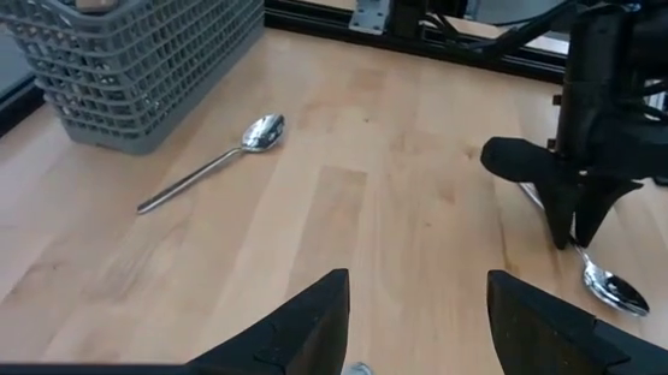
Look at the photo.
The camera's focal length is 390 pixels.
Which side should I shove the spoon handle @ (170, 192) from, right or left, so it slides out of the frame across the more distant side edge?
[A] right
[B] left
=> [B]
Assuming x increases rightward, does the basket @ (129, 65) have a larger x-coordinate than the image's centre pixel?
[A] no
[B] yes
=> [A]
